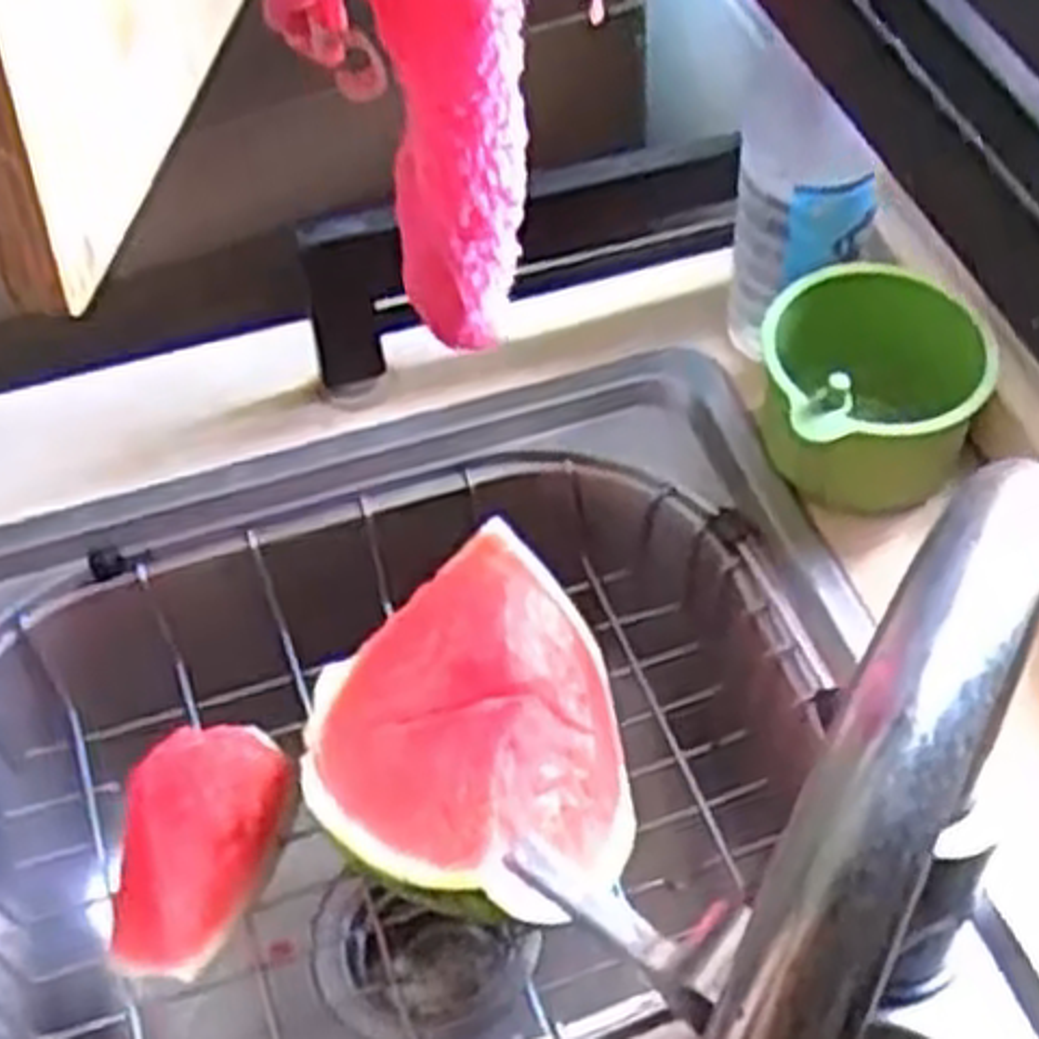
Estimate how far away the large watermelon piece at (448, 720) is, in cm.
58.6
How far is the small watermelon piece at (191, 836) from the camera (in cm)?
59.1
